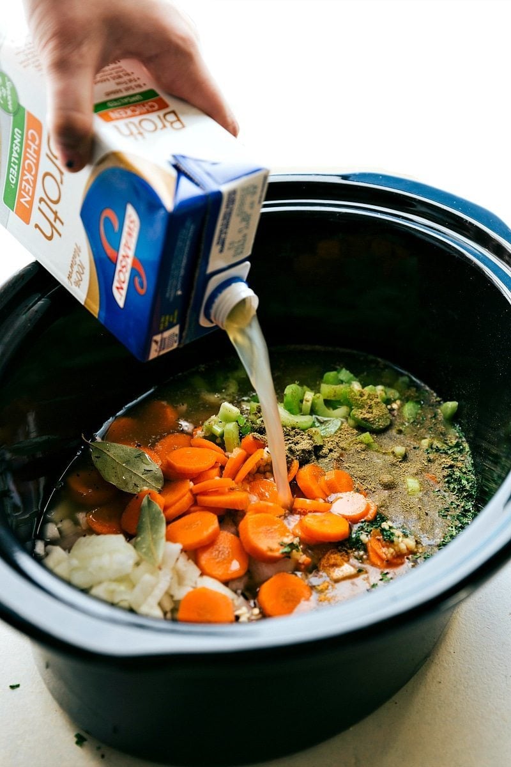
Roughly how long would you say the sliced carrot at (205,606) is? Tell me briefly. Approximately 1.1in.
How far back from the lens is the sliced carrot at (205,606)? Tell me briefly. 23.0in, roughly.
